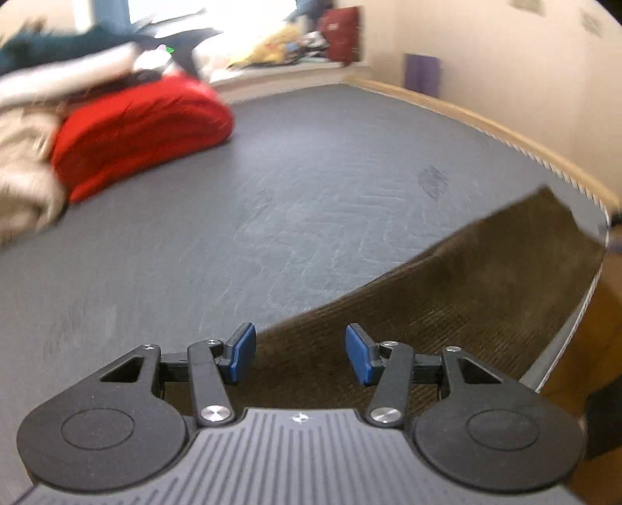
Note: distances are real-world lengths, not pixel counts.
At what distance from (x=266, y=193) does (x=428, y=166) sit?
0.417 m

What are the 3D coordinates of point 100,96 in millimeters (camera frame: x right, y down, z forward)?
(-647, -525, 641)

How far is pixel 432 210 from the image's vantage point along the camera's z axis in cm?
52.4

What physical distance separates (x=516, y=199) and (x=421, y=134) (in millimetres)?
418

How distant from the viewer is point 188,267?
0.456 metres

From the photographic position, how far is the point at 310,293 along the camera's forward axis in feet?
1.312

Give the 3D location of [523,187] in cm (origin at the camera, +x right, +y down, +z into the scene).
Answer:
(59.1, -19.5, 59.1)

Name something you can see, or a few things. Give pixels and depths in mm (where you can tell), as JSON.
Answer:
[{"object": "grey quilted mattress", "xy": [272, 202], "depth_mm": 579}, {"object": "dark brown ribbed-fabric pants", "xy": [447, 295]}, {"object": "bright red folded garment", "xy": [140, 128], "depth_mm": 677}]

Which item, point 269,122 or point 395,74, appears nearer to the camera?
point 269,122

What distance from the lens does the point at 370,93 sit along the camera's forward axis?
1.303 m

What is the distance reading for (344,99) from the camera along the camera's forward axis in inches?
47.59

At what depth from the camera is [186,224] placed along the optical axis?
54.8 cm

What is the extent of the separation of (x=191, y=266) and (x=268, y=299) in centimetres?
15.6

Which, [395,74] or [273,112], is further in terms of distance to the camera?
[395,74]

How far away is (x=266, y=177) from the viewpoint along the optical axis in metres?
0.665

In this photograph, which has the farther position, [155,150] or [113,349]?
[155,150]

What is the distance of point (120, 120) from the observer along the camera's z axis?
62.4 cm

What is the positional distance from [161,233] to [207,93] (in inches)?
20.66
